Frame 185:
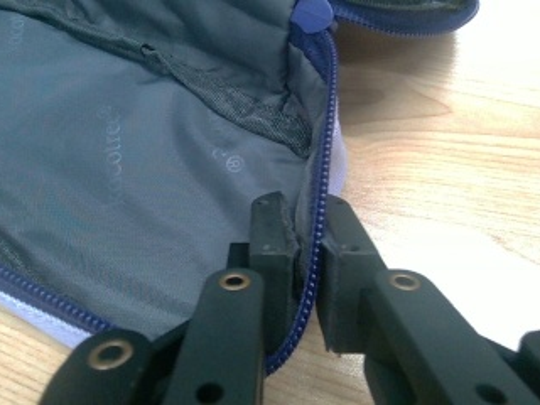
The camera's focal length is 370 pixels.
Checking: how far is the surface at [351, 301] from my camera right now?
Approx. 74 mm
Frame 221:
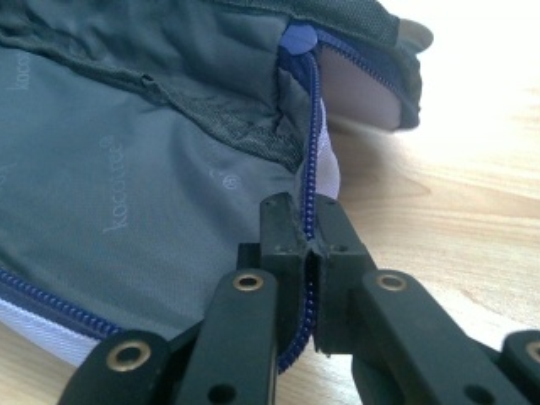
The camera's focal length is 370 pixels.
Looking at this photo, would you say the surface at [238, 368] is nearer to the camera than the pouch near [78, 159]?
Yes
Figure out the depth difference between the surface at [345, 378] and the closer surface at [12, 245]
Approx. 27 mm
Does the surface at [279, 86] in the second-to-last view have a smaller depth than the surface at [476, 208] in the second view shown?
Yes
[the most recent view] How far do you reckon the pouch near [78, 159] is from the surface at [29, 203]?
Approx. 25 mm
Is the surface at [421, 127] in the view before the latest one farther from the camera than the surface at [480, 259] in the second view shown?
No
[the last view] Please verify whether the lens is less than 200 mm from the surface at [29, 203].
Yes
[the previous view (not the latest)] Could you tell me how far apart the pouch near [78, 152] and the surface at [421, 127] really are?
Approx. 123 mm
